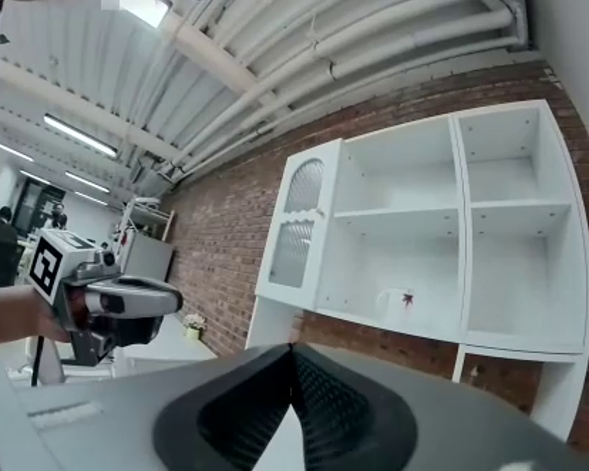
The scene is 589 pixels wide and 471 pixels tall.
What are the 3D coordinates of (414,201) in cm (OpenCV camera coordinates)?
(46.0, -13.2, 76.3)

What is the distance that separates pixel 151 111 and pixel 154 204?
49.13 inches

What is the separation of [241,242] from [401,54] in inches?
60.73

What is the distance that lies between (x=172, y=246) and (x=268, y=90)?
207.5 cm

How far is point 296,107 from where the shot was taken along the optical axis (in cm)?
143.7

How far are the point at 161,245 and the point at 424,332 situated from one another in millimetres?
2664

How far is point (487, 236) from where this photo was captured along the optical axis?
547 mm

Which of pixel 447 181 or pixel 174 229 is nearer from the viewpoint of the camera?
pixel 447 181

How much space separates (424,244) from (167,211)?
3.824 meters

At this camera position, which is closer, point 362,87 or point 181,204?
point 362,87

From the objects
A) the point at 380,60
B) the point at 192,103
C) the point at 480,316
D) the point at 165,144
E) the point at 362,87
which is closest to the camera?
the point at 480,316

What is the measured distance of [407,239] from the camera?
744 mm

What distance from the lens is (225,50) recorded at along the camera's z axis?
1.343m

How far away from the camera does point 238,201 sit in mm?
1799

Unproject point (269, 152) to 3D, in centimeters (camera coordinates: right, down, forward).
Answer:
(-20.6, -68.6, 172.8)

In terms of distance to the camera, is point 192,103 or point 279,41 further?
point 192,103

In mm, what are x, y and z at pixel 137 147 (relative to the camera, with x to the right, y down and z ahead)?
(-2467, -1399, 2841)

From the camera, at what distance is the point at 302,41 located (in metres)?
1.220

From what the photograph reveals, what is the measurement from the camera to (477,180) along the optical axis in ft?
2.057

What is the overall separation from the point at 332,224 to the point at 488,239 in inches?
20.55

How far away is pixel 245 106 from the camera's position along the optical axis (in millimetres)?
1415

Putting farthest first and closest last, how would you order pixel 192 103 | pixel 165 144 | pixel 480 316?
pixel 165 144 > pixel 192 103 > pixel 480 316

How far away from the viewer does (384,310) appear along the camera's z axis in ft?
1.731
